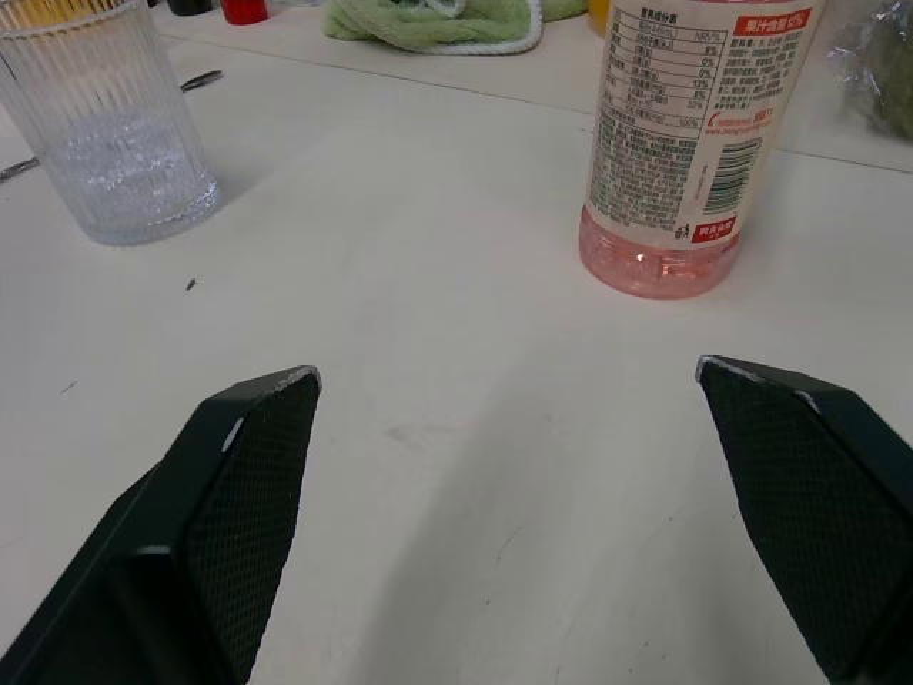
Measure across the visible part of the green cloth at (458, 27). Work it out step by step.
True span ≈ 17.3 cm
Opposite edges: (324, 27), (539, 27)
Apparent span = 539 - 324 = 215 px
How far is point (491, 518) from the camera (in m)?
0.158
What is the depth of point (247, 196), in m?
0.292
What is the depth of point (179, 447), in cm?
6.7
